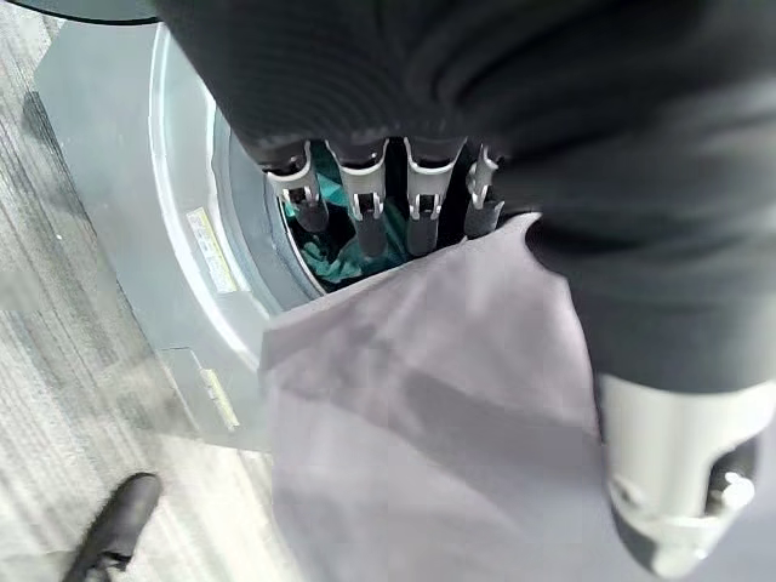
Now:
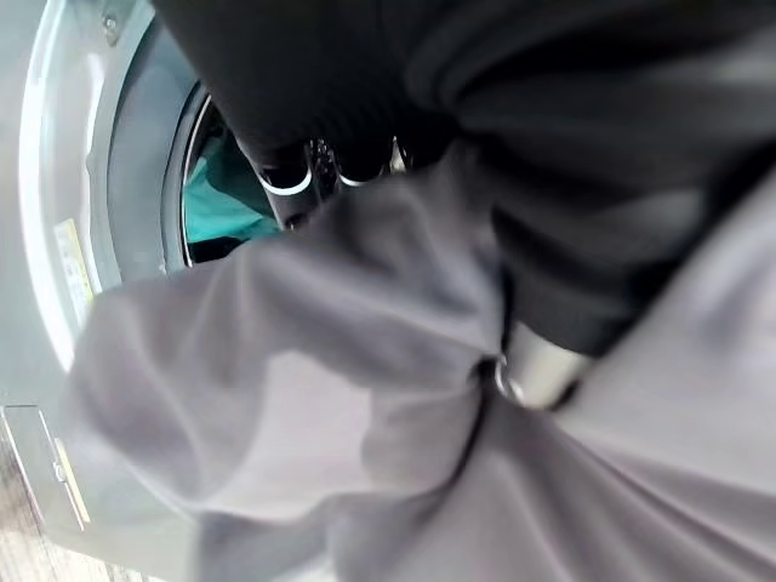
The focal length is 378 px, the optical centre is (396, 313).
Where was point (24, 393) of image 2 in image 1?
[178, 338]
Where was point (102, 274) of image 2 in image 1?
[230, 250]
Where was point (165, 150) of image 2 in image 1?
hidden
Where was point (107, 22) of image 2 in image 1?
hidden
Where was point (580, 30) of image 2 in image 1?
on the gripper
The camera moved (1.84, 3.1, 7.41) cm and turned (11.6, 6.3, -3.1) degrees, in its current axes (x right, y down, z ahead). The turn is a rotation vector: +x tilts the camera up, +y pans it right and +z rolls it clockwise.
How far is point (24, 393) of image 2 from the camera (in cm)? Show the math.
In image 1: (178, 338)
Lens distortion: small
Without the rotation = (178, 338) rotated by (-11.6, -6.3, 3.1) degrees = (107, 407)
Disparity in x = 107 - 24 = 83 px
Pixels from centre = 107 - 396 = -289 px
Depth = (focal length * move right - pixels from centre * move ahead) / disparity = (378 * 1.84 - (-289) * 7.41) / 83 = (695.52 - (-2141.49)) / 83 = 2837.01 / 83 = 34.2 cm
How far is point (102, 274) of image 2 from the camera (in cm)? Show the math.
In image 1: (230, 250)
Lens distortion: small
Without the rotation = (230, 250) rotated by (-11.6, -6.3, 3.1) degrees = (183, 315)
Disparity in x = 183 - 102 = 81 px
Pixels from centre = 183 - 396 = -213 px
Depth = (focal length * move right - pixels from centre * move ahead) / disparity = (378 * 1.84 - (-213) * 7.41) / 81 = (695.52 - (-1578.33)) / 81 = 2273.85 / 81 = 28.1 cm
